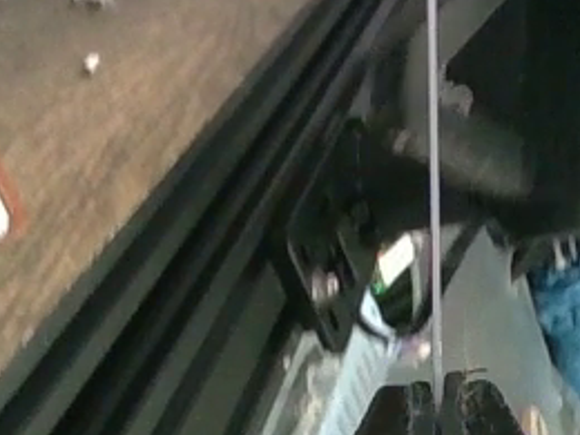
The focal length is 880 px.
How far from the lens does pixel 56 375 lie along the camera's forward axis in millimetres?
259

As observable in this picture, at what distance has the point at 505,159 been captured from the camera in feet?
0.579

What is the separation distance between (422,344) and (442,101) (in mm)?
363

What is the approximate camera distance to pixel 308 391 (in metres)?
0.372

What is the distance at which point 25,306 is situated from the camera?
0.818 feet

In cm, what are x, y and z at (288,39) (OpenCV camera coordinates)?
(0.0, -8.8, 42.9)

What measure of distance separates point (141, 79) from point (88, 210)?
0.058 m

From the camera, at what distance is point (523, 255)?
77.4 centimetres

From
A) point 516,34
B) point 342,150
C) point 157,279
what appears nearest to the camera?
point 516,34

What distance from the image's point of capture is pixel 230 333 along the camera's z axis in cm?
33.7

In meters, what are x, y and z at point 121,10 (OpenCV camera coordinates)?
(-0.057, -0.072, 0.307)

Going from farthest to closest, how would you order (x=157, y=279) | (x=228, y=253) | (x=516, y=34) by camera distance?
(x=228, y=253)
(x=157, y=279)
(x=516, y=34)

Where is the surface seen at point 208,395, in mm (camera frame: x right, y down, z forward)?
(-26, 60, 316)

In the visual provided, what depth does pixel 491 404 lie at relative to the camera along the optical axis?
85 mm

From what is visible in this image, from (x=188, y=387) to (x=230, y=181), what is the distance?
0.086m

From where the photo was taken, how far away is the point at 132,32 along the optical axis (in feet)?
1.018

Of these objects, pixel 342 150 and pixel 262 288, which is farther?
pixel 342 150

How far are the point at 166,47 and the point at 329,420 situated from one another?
172mm

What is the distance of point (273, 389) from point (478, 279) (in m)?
0.340

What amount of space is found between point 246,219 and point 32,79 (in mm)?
122

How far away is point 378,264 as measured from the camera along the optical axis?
46.2 cm
